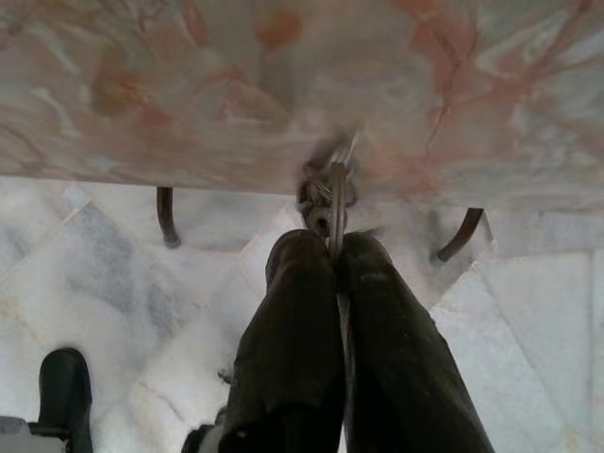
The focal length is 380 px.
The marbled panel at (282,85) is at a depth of 7 inches.
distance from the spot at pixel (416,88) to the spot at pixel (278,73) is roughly 3 inches
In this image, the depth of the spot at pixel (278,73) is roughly 7 inches.
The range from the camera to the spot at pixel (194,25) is 6 inches.
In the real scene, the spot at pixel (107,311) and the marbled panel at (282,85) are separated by 23 inches, point to point.
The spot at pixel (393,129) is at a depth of 9 inches.
